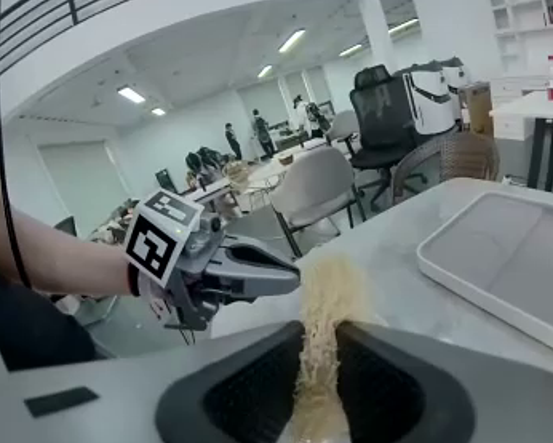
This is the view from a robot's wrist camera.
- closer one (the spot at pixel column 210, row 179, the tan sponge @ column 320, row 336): The tan sponge @ column 320, row 336.
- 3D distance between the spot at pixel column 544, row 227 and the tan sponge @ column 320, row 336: 0.39 m.
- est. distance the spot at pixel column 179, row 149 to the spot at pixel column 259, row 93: 2.13 m.
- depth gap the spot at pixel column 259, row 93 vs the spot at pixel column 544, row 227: 4.50 m.
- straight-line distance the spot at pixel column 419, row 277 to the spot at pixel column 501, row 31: 3.46 m.
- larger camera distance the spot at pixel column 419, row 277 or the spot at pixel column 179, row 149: The spot at pixel column 179, row 149.
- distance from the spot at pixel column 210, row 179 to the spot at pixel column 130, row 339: 2.04 m.
